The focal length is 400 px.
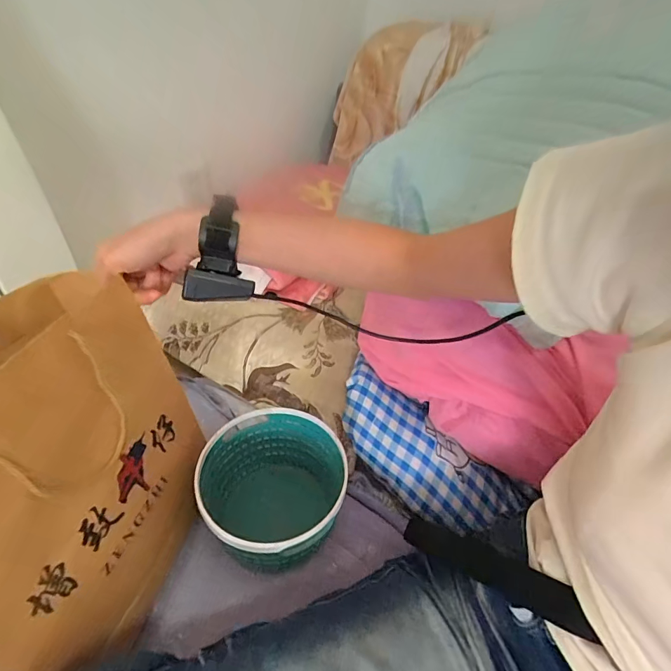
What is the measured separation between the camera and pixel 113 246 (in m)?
0.367

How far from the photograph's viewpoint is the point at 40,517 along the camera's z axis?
1.028 ft

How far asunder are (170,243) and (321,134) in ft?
2.968

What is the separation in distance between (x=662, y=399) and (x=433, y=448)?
0.380 meters

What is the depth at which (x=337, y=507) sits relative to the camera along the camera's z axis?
0.436 meters

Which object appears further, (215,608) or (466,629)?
(215,608)

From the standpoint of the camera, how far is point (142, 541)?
0.412m

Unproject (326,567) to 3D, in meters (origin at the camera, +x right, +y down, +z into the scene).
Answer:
(-0.012, 0.297, 0.505)

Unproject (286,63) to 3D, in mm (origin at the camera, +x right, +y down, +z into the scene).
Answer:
(-115, -634, 920)

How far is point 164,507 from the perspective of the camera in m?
0.444

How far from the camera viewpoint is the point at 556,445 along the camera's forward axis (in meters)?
0.443

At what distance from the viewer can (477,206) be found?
420mm

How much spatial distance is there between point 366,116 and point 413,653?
3.537ft

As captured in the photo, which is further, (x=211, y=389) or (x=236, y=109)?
(x=236, y=109)

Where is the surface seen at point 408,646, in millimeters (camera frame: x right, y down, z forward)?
(66, 282, 359)

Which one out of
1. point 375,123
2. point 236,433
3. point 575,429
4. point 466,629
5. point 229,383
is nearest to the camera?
point 466,629

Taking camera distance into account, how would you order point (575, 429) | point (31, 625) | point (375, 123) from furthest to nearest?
point (375, 123), point (575, 429), point (31, 625)

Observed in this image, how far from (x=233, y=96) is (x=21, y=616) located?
1.135 metres

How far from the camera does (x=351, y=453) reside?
59.3 centimetres

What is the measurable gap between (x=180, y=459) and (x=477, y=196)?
450 mm

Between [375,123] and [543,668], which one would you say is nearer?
[543,668]

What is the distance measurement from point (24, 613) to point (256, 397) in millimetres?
364

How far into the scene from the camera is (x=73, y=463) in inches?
13.29
